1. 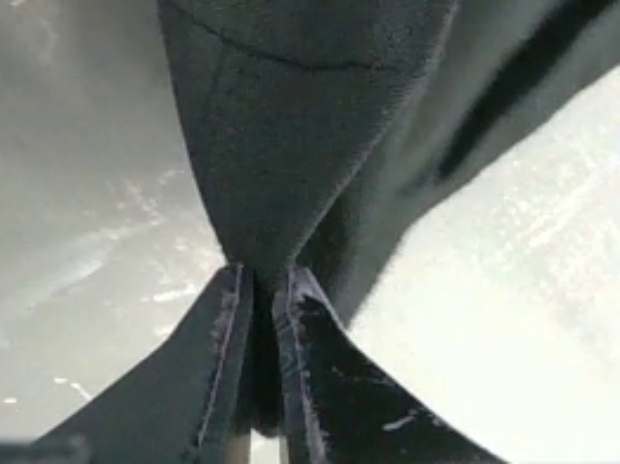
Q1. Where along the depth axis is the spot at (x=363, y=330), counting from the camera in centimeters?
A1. 25 cm

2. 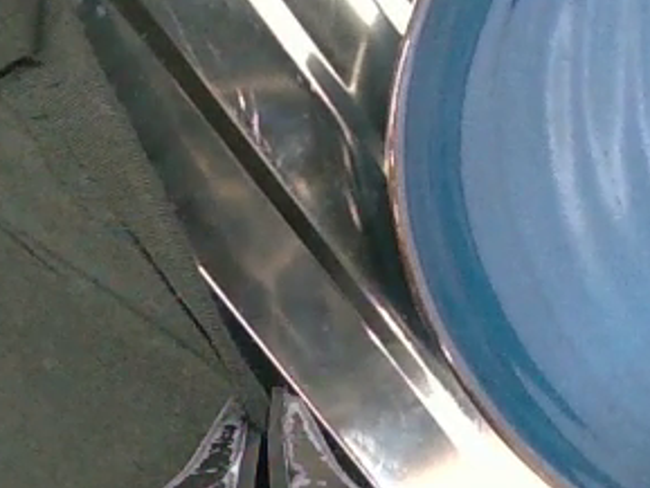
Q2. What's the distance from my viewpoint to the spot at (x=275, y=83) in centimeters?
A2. 19 cm

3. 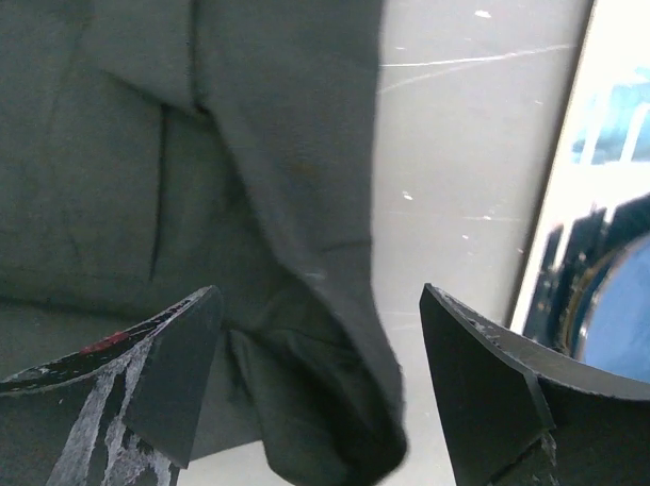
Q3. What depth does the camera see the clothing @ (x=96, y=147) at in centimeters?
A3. 18 cm

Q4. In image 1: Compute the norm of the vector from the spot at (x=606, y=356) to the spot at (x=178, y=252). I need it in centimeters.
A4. 15 cm

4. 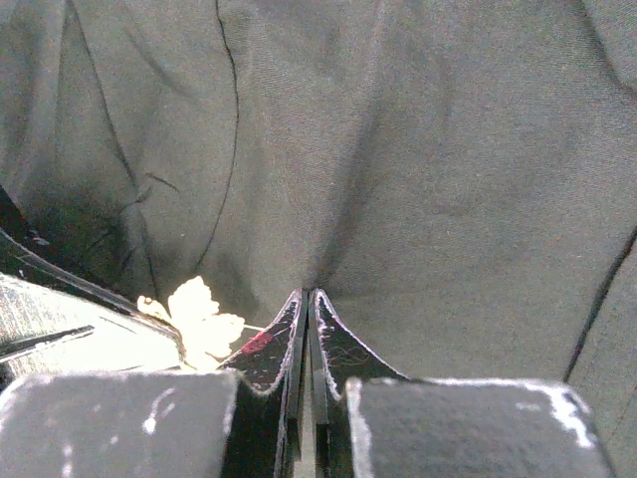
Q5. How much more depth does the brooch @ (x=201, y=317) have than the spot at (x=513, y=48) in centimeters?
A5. 2 cm

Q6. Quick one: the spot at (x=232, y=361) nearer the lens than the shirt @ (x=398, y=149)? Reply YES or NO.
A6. YES

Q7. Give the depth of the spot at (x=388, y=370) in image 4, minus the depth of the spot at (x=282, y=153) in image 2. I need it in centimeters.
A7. -11 cm

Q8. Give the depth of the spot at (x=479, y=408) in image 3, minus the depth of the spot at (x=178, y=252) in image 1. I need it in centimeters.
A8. -13 cm

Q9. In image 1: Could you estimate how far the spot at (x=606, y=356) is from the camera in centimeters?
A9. 30 cm

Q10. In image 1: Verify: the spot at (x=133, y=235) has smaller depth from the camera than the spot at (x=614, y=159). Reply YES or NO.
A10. YES

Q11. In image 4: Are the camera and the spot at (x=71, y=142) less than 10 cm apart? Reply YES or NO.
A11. NO

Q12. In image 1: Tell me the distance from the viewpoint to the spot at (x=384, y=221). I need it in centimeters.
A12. 24 cm

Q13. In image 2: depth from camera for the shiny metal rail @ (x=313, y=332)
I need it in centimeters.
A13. 19 cm

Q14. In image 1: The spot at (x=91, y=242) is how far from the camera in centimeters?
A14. 21 cm

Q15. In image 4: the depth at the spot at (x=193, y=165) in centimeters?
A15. 18 cm

